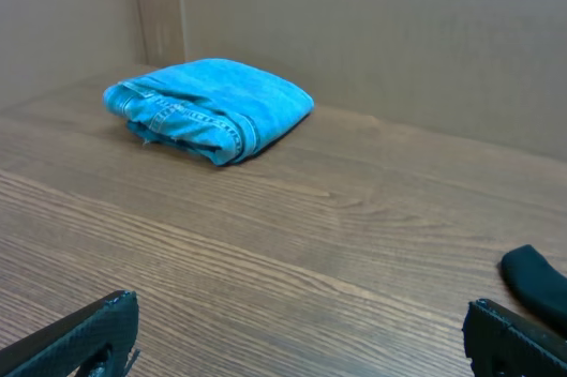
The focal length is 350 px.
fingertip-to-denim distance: 37.3 cm
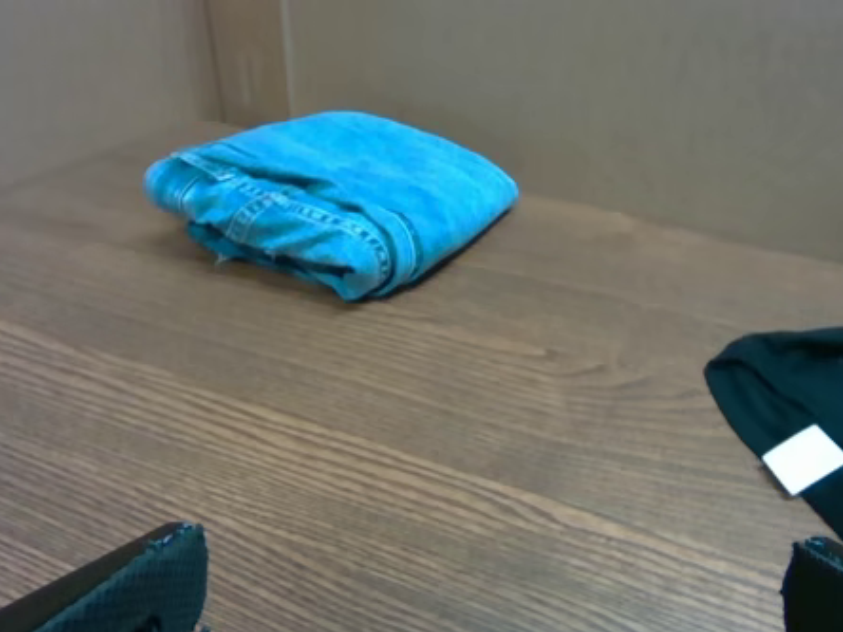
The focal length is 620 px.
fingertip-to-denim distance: 37.3 cm
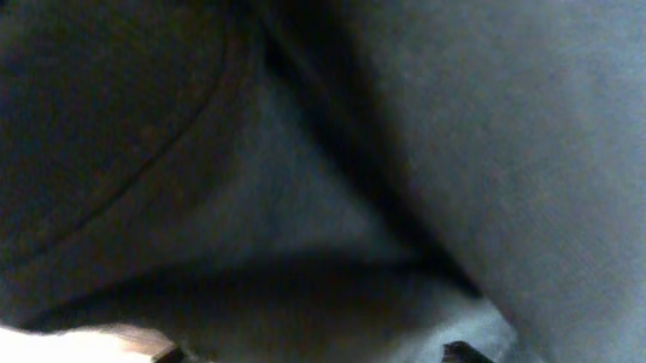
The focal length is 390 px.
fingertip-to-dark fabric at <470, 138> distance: 6.0 cm
